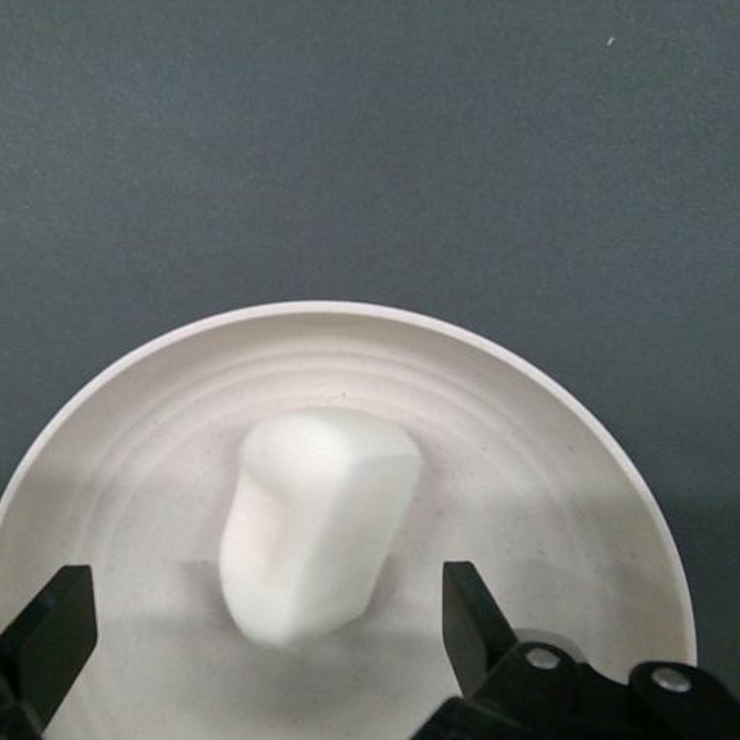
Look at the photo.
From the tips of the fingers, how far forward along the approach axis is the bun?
0.010 metres
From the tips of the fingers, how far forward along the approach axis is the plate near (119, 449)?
0.019 metres
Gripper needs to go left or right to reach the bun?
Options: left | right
right
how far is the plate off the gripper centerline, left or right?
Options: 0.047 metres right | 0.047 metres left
0.047 metres left
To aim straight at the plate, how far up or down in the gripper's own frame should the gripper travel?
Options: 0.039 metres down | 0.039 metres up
0.039 metres up
